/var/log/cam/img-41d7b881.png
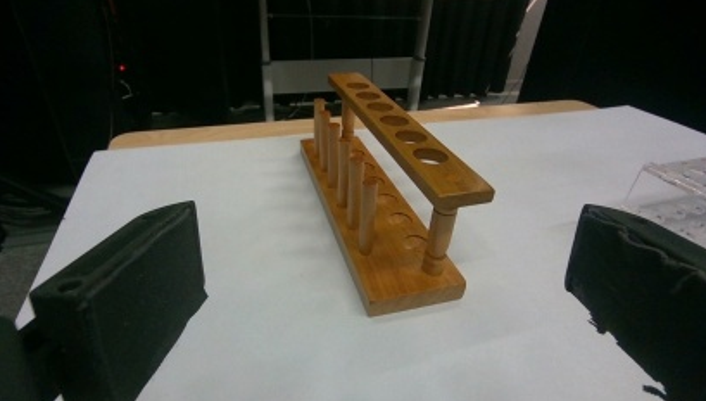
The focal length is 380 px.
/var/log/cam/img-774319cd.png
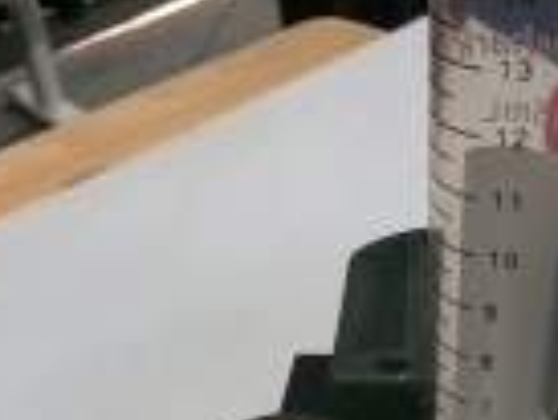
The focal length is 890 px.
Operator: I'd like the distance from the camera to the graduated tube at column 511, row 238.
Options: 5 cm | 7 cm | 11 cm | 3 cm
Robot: 7 cm
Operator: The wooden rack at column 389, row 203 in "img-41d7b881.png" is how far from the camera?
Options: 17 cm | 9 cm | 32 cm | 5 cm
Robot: 32 cm
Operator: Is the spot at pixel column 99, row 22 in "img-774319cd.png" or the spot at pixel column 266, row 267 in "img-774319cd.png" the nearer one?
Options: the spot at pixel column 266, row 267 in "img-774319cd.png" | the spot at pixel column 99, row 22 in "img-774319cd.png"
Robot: the spot at pixel column 266, row 267 in "img-774319cd.png"
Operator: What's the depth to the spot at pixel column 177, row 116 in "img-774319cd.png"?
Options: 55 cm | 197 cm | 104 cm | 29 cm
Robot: 55 cm
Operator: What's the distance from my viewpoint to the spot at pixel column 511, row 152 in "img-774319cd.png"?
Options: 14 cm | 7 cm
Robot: 7 cm
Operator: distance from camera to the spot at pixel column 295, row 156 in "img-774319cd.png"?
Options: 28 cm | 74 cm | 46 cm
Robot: 46 cm
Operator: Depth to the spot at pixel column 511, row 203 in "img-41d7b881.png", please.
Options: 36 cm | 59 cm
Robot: 36 cm
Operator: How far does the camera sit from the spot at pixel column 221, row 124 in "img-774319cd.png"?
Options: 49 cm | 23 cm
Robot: 49 cm
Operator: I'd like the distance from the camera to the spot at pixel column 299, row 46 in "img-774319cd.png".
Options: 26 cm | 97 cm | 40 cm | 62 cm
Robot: 62 cm
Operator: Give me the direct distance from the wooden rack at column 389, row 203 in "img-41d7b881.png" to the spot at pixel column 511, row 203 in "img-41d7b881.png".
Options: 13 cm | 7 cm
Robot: 13 cm
